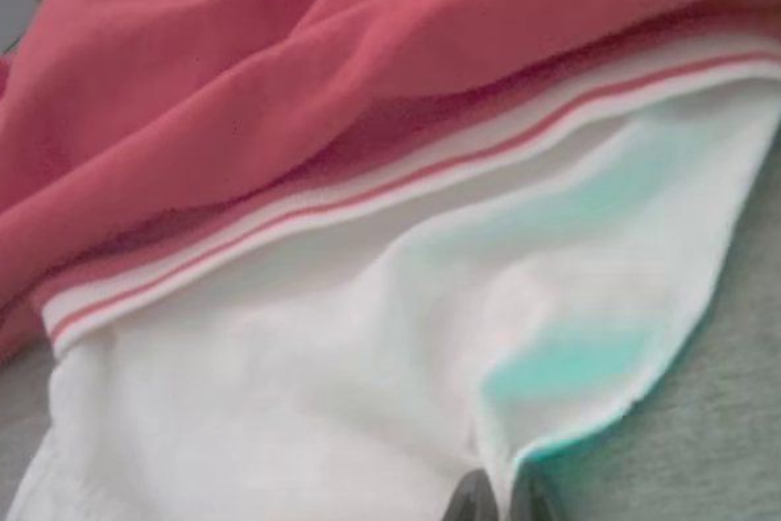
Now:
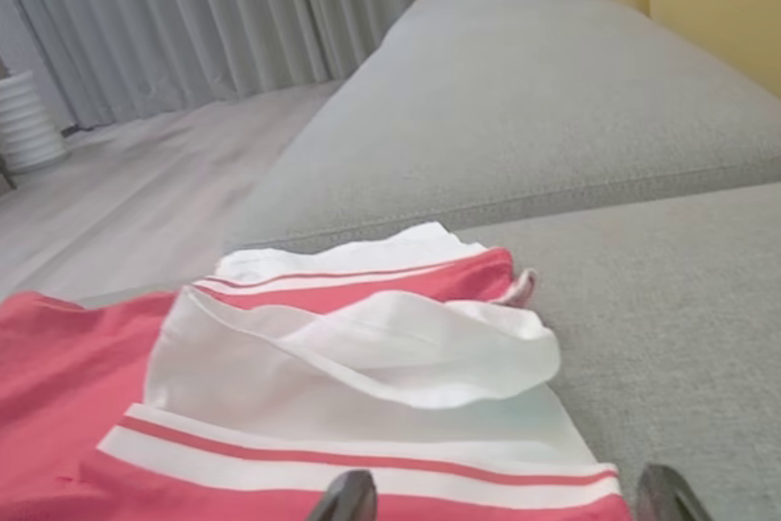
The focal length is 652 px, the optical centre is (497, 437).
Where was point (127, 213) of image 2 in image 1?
hidden
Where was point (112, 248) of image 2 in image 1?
hidden
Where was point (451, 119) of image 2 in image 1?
out of view
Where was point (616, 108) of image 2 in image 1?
out of view
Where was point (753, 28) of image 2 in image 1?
out of view
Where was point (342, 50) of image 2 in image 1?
out of view
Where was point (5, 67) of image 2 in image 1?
out of view
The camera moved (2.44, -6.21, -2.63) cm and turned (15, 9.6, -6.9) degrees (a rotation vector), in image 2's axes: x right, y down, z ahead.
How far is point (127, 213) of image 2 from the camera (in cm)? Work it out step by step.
In image 1: hidden, so can't triangulate
Depth by eye ≈ 195.0 cm
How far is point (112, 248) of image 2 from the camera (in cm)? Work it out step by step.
In image 1: hidden, so can't triangulate
Depth by eye ≈ 170.1 cm
